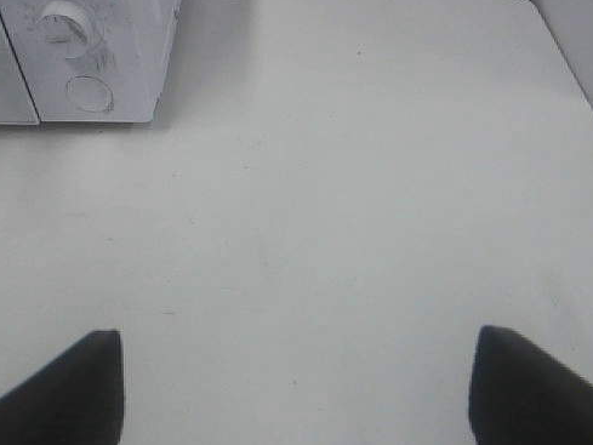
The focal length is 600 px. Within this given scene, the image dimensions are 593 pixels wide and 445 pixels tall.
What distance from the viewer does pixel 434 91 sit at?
58.1 cm

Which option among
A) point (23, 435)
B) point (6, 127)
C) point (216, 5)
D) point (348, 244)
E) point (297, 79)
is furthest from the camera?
point (216, 5)

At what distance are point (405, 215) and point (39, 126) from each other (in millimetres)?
325

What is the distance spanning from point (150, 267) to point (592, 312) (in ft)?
1.019

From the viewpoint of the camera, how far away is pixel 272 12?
0.663 m

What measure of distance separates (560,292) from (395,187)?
0.146 m

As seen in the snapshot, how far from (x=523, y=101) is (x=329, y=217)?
9.50 inches

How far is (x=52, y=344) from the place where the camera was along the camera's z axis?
396mm

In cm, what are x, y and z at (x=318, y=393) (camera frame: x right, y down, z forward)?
(1.4, 10.6, 37.8)

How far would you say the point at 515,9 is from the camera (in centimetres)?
68.1

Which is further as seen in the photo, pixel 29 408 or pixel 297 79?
pixel 297 79

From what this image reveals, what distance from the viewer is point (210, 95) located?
1.859ft

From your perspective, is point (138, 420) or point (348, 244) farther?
point (348, 244)

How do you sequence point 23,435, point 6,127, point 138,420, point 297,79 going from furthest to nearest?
point 297,79 → point 6,127 → point 138,420 → point 23,435

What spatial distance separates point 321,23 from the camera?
0.651 metres

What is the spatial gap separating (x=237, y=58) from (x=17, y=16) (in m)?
0.220

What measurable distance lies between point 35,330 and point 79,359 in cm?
33.5

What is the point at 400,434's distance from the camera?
363 millimetres

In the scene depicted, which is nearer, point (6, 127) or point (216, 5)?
point (6, 127)

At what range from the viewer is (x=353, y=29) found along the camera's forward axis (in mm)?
646

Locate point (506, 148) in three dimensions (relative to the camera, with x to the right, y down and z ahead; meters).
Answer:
(0.183, -0.065, 0.530)

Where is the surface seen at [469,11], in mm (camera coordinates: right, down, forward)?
(193, -235, 674)

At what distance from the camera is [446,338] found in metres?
0.405
